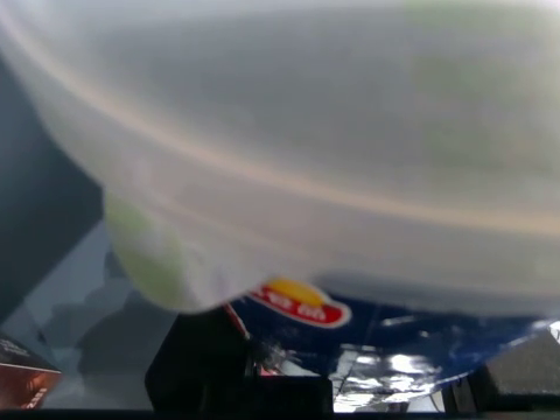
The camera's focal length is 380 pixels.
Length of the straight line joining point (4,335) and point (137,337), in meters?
0.070 m
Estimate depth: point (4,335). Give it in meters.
0.227 m
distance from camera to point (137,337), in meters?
0.237 m
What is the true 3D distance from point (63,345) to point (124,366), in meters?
0.037 m
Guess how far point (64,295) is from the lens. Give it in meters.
0.244 m
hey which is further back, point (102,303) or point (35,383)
Point (102,303)
